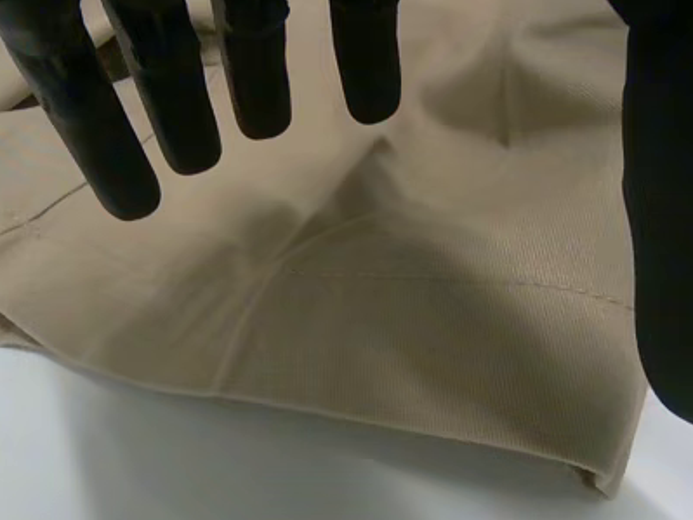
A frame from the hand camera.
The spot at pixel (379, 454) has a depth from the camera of 14.8 cm.
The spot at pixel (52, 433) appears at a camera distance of 16.6 cm.
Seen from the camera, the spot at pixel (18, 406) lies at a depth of 17.3 cm.
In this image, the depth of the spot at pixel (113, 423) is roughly 16.5 cm.
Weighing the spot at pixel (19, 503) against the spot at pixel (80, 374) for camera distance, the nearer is the spot at pixel (19, 503).
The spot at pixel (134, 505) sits 14.9 cm from the camera.
